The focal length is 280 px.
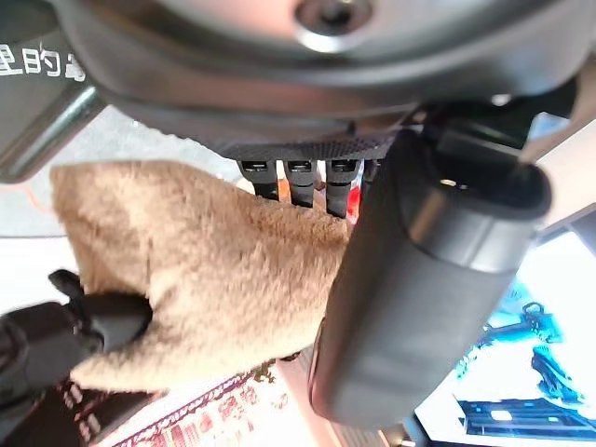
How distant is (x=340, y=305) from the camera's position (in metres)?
0.079

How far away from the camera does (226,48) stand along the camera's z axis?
47 mm

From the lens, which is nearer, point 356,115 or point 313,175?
point 356,115

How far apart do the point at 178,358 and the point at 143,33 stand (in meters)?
0.109

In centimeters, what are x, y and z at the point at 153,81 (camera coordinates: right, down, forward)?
(-3.1, -3.0, 5.5)

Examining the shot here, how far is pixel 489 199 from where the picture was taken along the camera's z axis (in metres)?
0.052

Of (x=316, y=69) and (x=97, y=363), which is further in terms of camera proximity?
(x=97, y=363)

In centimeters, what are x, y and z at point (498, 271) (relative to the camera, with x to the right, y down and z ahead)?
(3.8, 0.7, 5.7)

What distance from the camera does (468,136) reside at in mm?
54

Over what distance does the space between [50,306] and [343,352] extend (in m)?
0.100

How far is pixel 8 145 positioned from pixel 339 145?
0.393 meters

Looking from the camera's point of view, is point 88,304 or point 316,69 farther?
point 88,304

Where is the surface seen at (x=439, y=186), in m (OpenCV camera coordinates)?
(0.024, -0.009, 0.053)

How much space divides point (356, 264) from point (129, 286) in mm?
94

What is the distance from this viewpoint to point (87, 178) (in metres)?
0.115

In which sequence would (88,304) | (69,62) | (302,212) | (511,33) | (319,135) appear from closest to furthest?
(511,33)
(319,135)
(88,304)
(302,212)
(69,62)

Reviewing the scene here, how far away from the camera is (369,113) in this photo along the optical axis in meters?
0.060

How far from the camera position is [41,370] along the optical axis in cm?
9.1

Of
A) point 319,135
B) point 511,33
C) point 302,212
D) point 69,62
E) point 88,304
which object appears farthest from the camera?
point 69,62

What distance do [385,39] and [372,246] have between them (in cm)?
4.0

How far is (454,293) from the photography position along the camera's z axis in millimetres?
61

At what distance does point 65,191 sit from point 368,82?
0.425 feet

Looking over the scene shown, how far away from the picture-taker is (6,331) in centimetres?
9.1
